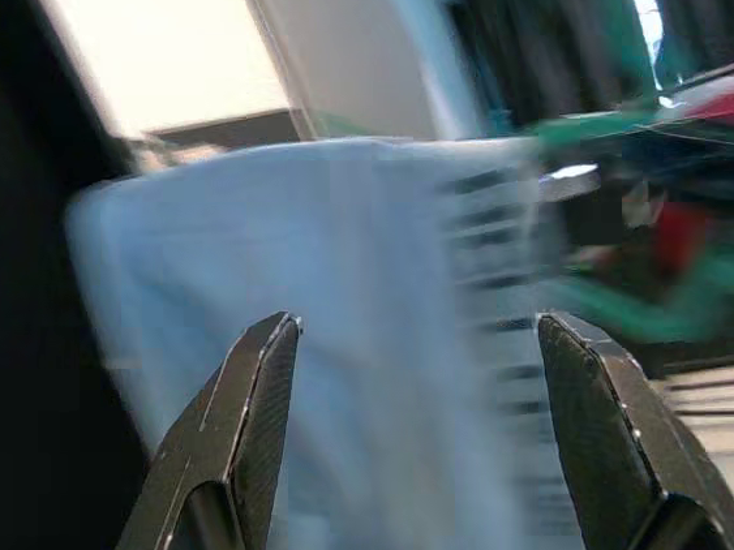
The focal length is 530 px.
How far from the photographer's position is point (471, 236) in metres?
0.16

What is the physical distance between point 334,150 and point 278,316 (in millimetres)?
84

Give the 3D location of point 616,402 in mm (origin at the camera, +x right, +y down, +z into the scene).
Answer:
(36, 18, 75)

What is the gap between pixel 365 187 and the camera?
0.17m

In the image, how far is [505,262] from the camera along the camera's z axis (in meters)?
0.16

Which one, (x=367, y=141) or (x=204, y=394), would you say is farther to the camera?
(x=367, y=141)

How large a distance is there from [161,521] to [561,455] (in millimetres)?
67

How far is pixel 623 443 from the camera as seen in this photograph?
0.237 feet

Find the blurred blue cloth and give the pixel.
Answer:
(321,344)

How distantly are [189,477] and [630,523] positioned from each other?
59 mm

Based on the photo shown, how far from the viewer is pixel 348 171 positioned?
16.9 cm

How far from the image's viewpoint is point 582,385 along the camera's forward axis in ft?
0.28

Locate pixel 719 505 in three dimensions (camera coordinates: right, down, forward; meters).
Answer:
(0.045, 0.029, 0.067)

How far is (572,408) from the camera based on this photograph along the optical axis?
0.09 meters

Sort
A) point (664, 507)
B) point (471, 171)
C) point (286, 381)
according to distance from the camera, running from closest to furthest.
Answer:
point (664, 507)
point (286, 381)
point (471, 171)

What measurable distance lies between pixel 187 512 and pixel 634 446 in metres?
0.06

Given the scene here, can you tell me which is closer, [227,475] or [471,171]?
[227,475]

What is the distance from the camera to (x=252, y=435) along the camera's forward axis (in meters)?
0.08
